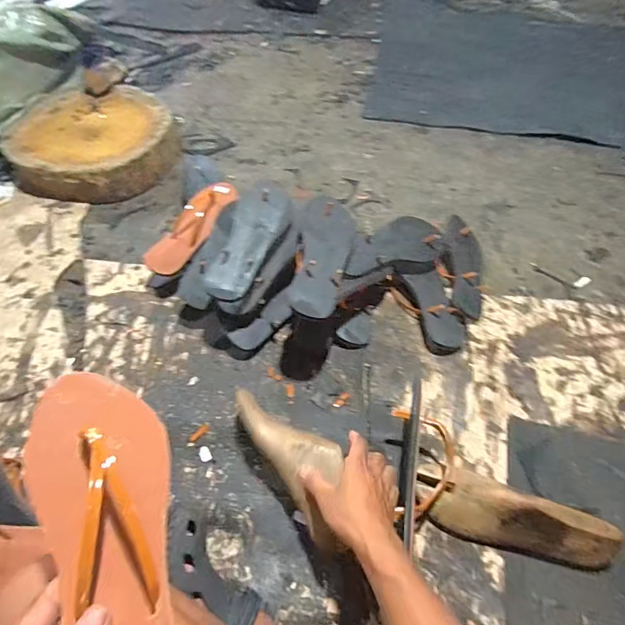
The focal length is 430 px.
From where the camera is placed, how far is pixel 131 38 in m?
1.351

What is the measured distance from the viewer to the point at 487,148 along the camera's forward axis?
105.4cm

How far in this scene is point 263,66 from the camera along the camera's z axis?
1.275 metres

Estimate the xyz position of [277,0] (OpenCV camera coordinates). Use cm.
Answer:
(-11.8, -106.4, 147.9)

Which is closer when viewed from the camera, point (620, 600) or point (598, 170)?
point (620, 600)

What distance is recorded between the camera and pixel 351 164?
3.384 feet

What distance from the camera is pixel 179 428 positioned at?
2.148 feet

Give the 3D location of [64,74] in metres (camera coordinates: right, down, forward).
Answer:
(-0.636, -0.609, 1.112)

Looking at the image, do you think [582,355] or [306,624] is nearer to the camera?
[306,624]

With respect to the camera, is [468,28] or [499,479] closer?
[499,479]

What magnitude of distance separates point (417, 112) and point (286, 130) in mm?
349

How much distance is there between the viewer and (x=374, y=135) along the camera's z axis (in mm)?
1085

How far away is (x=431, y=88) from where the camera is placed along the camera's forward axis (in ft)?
3.825

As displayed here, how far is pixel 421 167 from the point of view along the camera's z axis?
1.016m

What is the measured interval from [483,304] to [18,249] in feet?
2.966

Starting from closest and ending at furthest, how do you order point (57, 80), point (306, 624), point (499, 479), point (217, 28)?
point (306, 624) → point (499, 479) → point (57, 80) → point (217, 28)

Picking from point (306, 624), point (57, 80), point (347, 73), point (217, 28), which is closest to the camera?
point (306, 624)

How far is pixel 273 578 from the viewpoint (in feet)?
1.792

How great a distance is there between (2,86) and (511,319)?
3.771 ft

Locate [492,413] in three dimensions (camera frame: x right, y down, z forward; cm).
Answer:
(27.7, 15.5, 66.9)

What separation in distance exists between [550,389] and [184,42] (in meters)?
1.425

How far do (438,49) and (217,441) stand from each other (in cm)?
125.0

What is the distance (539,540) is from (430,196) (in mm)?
698
